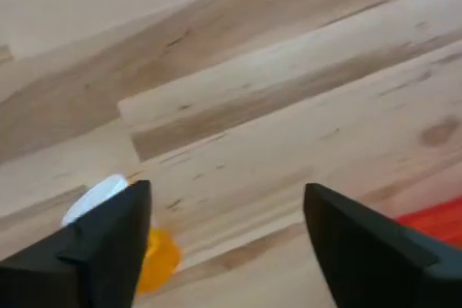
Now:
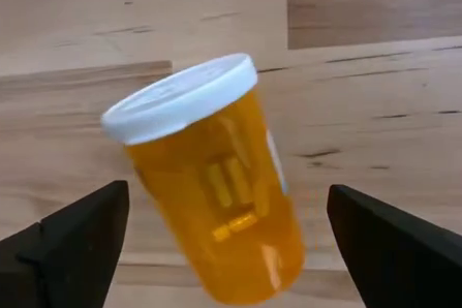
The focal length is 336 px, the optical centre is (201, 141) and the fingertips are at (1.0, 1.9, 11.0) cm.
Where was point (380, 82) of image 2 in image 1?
[187, 163]
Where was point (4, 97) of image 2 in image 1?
out of view
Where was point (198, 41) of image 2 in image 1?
[95, 172]
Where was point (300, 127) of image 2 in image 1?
[160, 195]
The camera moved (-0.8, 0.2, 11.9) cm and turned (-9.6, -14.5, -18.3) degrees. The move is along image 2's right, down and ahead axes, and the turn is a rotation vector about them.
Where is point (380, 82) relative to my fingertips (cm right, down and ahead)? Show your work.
In image 1: (187, 163)
Lens distortion: small
Corrected for the turn = (187, 163) rotated by (9.6, 14.5, 18.3) degrees = (275, 115)
Shift in x = 275 - 380 = -105 px
Pixels from centre = 275 - 201 = 74 px
Depth = (focal length × move right - pixels from centre × move ahead) / shift = (336 × (-0.8) - 74 × 11.9) / (-105) = (-268.8 - 880.6) / (-105) = -1149.4 / (-105) = 10.9 cm
Right of the camera = (x - centre x) × depth / focal length = (380 - 201) × 10.9 / 336 = 5.8 cm
Down from the camera = (y - centre y) × depth / focal length = (82 - 141) × 10.9 / 336 = -1.9 cm
From the fingertips = (right, down, depth) - fingertips = (5.8, -1.9, 10.9) - (1.0, 1.9, 11.0) = (4.8, -3.8, -0.1) cm
Would the fingertips close on that exact spot? no
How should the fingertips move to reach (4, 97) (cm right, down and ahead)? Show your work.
In image 1: out of view, so can't triangulate
Estimated depth ≈ 12.9 cm
Right of the camera = (x - centre x) × depth / focal length = (4 - 201) × 12.9 / 336 = -7.6 cm
Down from the camera = (y - centre y) × depth / focal length = (97 - 141) × 12.9 / 336 = -1.7 cm
From the fingertips = (right, down, depth) - fingertips = (-7.6, -1.7, 12.9) - (1.0, 1.9, 11.0) = (-8.6, -3.6, 1.9) cm
Would the fingertips close on that exact spot? no
